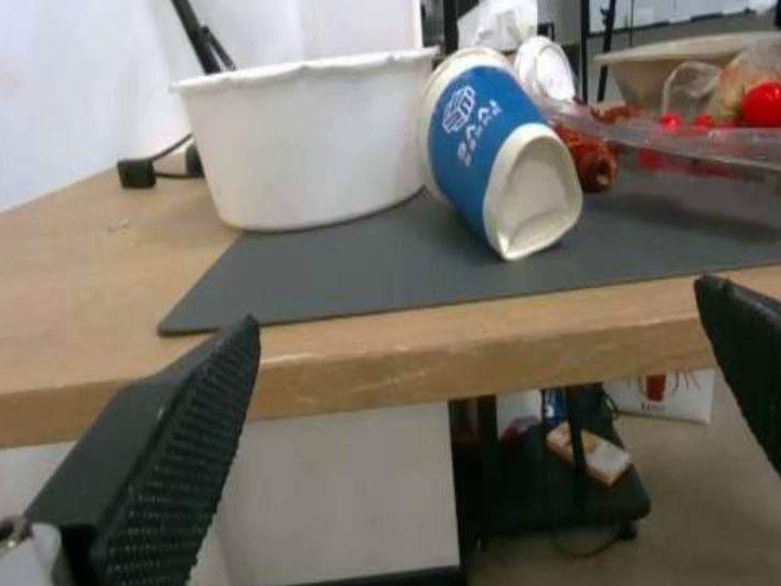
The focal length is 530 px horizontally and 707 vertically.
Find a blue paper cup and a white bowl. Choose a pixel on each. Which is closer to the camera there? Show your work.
Blue paper cup: pixel (496, 163), depth ≈ 28.5 cm
White bowl: pixel (306, 144), depth ≈ 36.4 cm
Comparison: 28.5 < 36.4
Answer: blue paper cup
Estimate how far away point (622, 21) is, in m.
2.460
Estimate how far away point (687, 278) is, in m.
0.255
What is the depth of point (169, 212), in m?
0.492
